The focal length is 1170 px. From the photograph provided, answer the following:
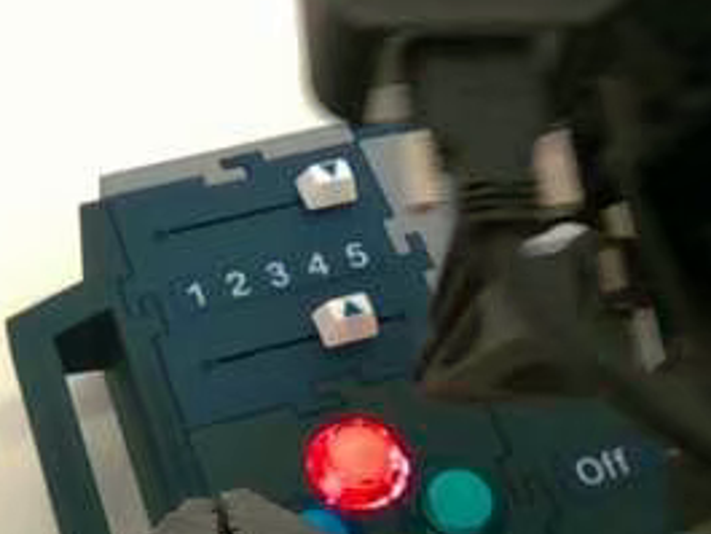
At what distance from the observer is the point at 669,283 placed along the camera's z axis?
272 mm

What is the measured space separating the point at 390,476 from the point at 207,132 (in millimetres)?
244

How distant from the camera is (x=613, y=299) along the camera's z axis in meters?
0.271

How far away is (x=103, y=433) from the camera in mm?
449

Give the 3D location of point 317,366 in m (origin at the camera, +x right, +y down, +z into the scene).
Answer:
(-0.014, 0.034, 0.400)

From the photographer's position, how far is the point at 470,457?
391 mm

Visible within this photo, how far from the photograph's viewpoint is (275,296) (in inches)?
16.26

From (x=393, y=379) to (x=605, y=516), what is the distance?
0.080m

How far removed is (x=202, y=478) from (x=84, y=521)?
4.1 cm

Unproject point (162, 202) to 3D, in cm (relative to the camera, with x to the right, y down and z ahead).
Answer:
(-7.2, -2.4, 42.8)

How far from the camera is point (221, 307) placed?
407 millimetres

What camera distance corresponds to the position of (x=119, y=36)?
59.0 cm

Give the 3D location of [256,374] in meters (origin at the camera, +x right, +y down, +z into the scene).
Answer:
(-0.035, 0.037, 0.394)

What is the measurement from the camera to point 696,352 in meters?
0.267

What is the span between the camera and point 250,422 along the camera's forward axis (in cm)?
38.3
